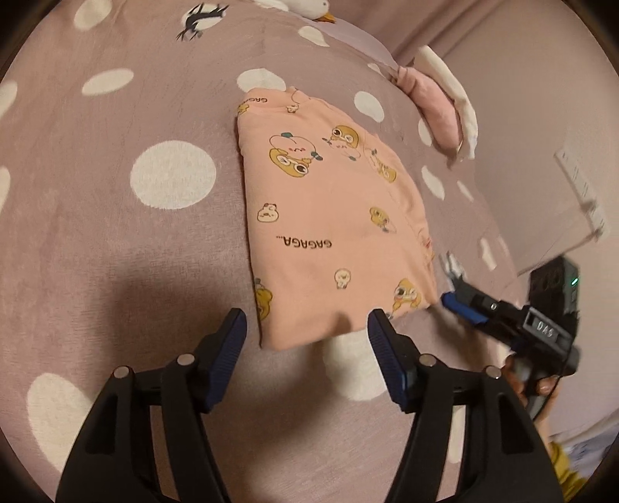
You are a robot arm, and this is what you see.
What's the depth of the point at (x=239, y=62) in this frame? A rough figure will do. 23 cm
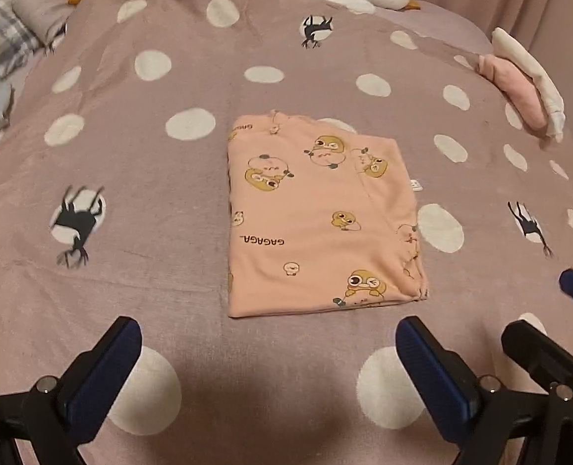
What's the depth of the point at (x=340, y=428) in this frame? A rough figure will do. 19 cm
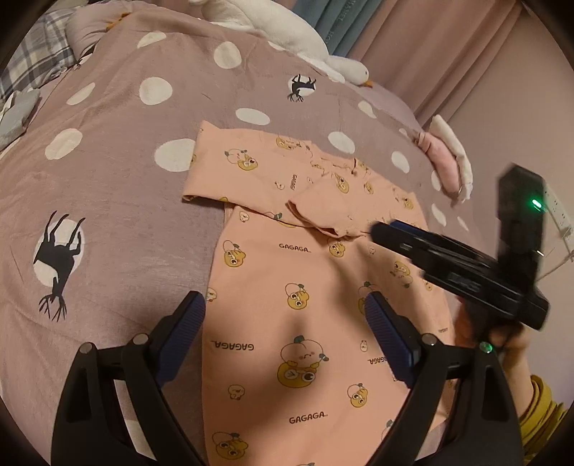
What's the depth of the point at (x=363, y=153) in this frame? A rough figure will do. 46 cm
